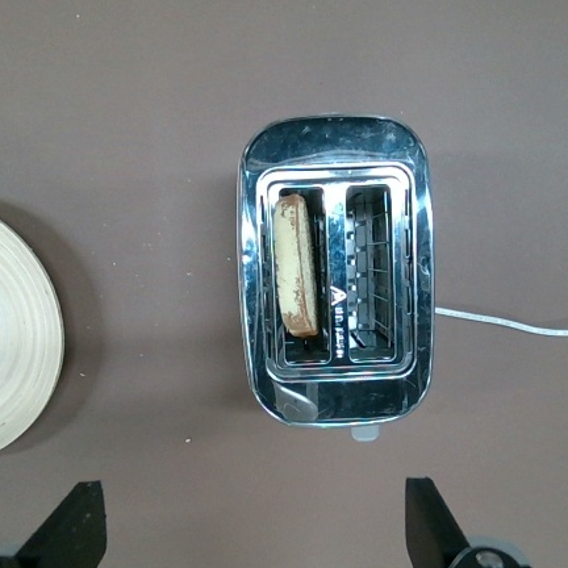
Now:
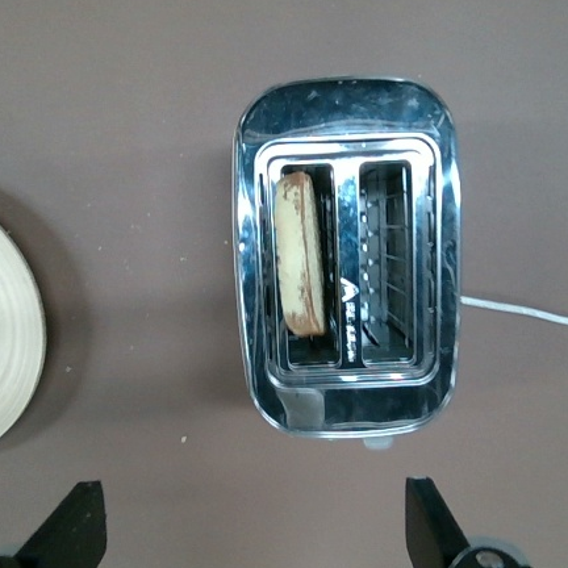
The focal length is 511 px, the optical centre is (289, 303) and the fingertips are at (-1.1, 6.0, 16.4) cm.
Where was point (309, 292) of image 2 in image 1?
[303, 295]
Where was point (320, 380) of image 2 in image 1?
[312, 375]
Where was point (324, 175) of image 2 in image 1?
[316, 198]
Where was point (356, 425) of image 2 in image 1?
[345, 418]
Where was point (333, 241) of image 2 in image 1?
[324, 256]
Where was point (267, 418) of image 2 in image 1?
[265, 410]
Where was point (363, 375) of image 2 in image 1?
[351, 370]
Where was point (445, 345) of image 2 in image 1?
[421, 344]
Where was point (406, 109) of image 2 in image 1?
[385, 142]
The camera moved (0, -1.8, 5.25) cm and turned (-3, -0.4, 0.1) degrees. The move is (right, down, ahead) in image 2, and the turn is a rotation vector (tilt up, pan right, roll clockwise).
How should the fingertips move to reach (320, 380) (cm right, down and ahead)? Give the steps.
Same point in image 1: (312, 375)
Lens distortion: small
With the camera's turn undone = (312, 375) rotated by (3, 0.4, -0.1) degrees = (316, 348)
Parallax in y = 348 - 380 = -32 px
Pixels from centre = 348 - 303 = 45 px
Depth = (focal length * move down - pixels from centre * move ahead) / parallax = (511 * (-1.8) - 45 * 5.25) / (-32) = (-919.8 - 236.25) / (-32) = -1156.05 / (-32) = 36.1 cm
Right of the camera = (x - centre x) * depth / focal length = (320 - 289) * 36.1 / 511 = 2.2 cm
Down from the camera = (y - centre y) * depth / focal length = (380 - 303) * 36.1 / 511 = 5.4 cm
From the fingertips = (right, down, depth) - fingertips = (2.2, 5.4, 36.1) - (-1.1, 6.0, 16.4) = (3.3, -0.6, 19.7) cm
Between the fingers? no
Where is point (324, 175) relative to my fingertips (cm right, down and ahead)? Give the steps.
Same point in image 1: (316, 198)
Lens distortion: small
With the camera's turn undone = (316, 198) rotated by (3, 0.4, -0.1) degrees = (320, 170)
Parallax in y = 170 - 175 = -5 px, too small to triangulate
Depth ~ 35.0 cm
Right of the camera = (x - centre x) * depth / focal length = (324 - 289) * 35.0 / 511 = 2.4 cm
Down from the camera = (y - centre y) * depth / focal length = (175 - 303) * 35.0 / 511 = -8.8 cm
From the fingertips = (right, down, depth) - fingertips = (2.4, -8.8, 35.0) - (-1.1, 6.0, 16.4) = (3.5, -14.8, 18.6) cm
Between the fingers? no
